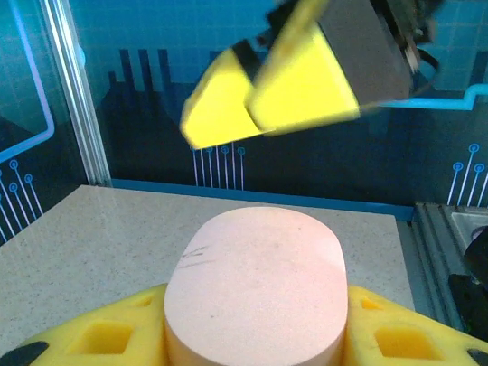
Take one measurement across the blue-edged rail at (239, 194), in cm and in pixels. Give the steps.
Actual size: about 68.9 cm
Opposite edges: (113, 180), (411, 213)
Size in pixels = sqrt((411 - 113)^2 + (213 - 180)^2) = 300 px
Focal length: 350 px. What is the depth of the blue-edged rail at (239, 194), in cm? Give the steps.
Depth = focal length * actual size / size in pixels = 350 * 68.9 / 300 = 80.4 cm
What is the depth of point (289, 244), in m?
0.086
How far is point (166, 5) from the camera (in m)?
0.650
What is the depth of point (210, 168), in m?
0.794
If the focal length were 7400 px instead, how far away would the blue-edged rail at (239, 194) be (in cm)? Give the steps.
Depth = focal length * actual size / size in pixels = 7400 * 68.9 / 300 = 1699.5 cm
